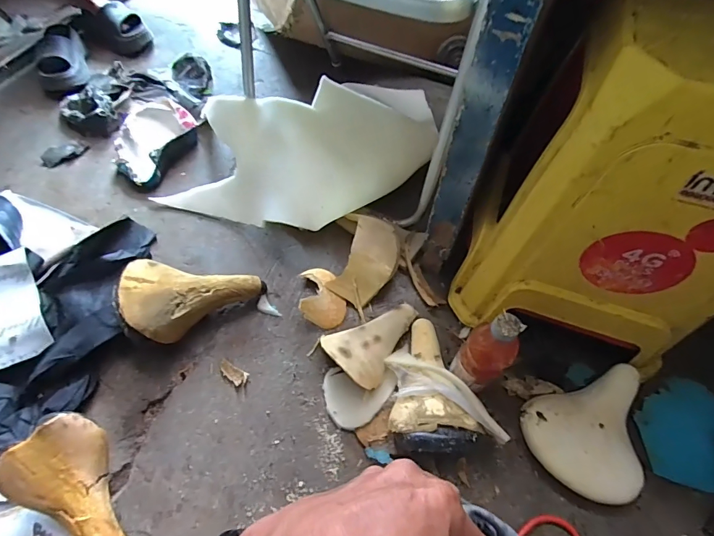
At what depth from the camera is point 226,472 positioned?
60.9 cm

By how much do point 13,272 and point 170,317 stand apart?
1.001 feet

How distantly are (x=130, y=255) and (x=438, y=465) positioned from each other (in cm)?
64.7

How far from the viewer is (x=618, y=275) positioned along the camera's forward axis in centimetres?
52.0

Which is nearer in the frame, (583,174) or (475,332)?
(583,174)

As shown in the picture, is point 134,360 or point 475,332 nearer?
point 475,332

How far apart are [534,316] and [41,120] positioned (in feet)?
4.12

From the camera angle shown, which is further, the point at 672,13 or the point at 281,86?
the point at 281,86

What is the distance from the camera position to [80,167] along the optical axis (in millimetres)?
924

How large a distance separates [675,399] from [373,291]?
1.763 feet

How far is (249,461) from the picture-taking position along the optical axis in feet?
2.02

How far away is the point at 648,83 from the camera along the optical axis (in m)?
0.36

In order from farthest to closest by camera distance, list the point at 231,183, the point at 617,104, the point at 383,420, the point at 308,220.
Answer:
the point at 231,183, the point at 308,220, the point at 383,420, the point at 617,104

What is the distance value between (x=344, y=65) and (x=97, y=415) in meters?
0.96

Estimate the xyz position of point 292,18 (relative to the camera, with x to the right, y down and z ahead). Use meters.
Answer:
(-0.157, -0.607, 0.960)

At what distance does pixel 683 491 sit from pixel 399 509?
65.2 cm

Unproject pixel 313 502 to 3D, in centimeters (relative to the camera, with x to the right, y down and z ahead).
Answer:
(-2.3, 12.6, 21.3)

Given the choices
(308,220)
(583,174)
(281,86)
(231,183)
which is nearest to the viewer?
(583,174)

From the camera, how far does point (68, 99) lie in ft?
3.24

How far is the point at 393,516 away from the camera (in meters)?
0.20

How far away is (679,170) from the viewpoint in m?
0.39

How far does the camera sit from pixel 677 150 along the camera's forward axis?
0.38 meters

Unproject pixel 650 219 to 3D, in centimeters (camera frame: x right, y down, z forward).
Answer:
(33.0, -5.5, 44.5)
